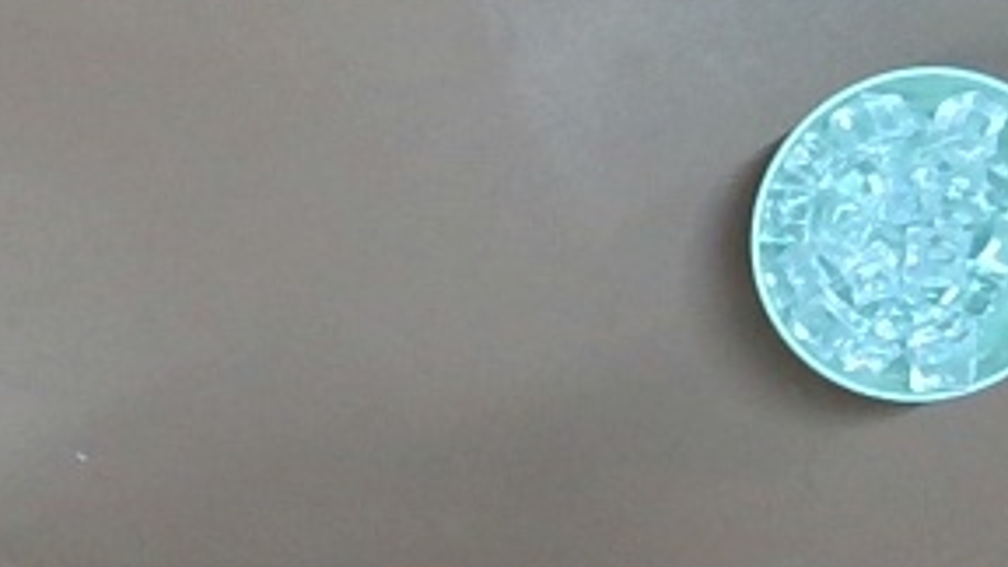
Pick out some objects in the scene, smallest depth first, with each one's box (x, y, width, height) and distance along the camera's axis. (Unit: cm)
clear ice cube: [826, 91, 94, 56]; 56.0 cm
clear ice cube: [906, 318, 74, 78]; 56.2 cm
clear ice cube: [900, 224, 70, 80]; 56.5 cm
clear ice cube: [822, 154, 70, 56]; 56.6 cm
clear ice cube: [833, 329, 70, 53]; 56.7 cm
clear ice cube: [840, 234, 66, 78]; 56.8 cm
clear ice cube: [760, 189, 56, 53]; 56.9 cm
clear ice cube: [788, 287, 76, 67]; 56.9 cm

